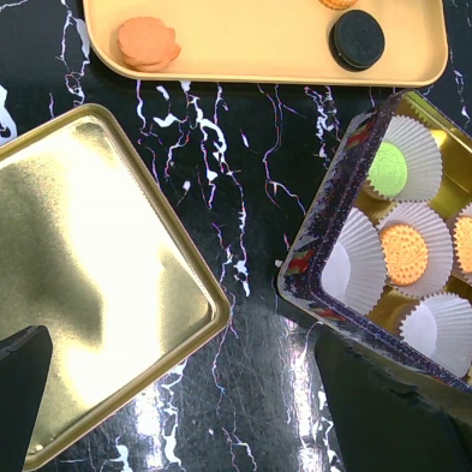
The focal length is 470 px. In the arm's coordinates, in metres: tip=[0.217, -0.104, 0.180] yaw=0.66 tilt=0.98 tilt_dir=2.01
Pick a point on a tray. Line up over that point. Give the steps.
Tray: at (53, 232)
Spot straight below the gripper: (106, 328)
Offset right in the image ~ -0.036 m
Offset up in the image ~ 0.062 m
Image right, in the arm's axes = (cos(yaw), sin(yaw)) = (cos(0.66), sin(0.66)) = (0.790, 0.613)
Image up, in the arm's axes = (-sin(yaw), cos(yaw)) = (-0.613, 0.790)
Move = offset right * image right + offset up * image up = -0.036 * (0.790, 0.613) + 0.062 * (-0.613, 0.790) = (-0.066, 0.027) m
Goal = tip + move = (0.217, -0.104) + (-0.066, 0.027) = (0.151, -0.077) m
Distance to move = sqrt((-0.066)**2 + 0.027**2) = 0.071 m
Lined up before the move (within 0.02 m)? 0.071 >= 0.02, so no
